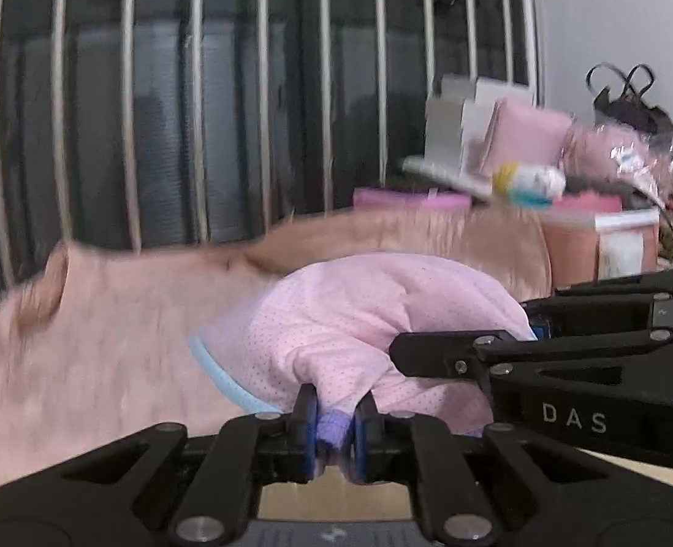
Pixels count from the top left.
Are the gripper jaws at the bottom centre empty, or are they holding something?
Holding something
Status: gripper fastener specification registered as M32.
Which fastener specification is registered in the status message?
The registered fastener specification is M32.
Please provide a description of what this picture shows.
Black robotic grippers are handling a pink dotted cloth with pale blue edging in front of a pink fabric surface, with vertical metal bars and assorted household items in the background.
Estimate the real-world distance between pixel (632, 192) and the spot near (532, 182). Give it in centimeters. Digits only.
15.7
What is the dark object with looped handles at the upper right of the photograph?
A black bag
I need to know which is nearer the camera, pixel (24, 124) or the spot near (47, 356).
spot near (47, 356)
